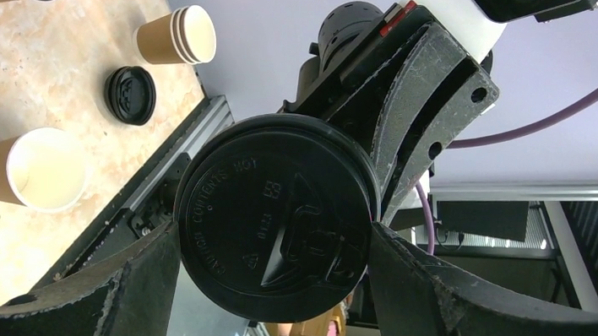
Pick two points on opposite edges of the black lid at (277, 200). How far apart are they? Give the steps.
Physical size ≈ 9.0 cm
Endpoints: (251, 318), (297, 116)
Size in pixels = √((297 - 251)² + (318 - 116)²) = 207 px
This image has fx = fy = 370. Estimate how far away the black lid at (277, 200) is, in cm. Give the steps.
Depth = focal length × physical size / size in pixels = 370 × 9.0 / 207 = 16.1 cm
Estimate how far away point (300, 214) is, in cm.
15.0
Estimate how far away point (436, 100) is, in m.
0.179
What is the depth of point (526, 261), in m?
4.151
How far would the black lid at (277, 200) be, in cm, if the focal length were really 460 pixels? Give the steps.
Depth = focal length × physical size / size in pixels = 460 × 9.0 / 207 = 20.0 cm
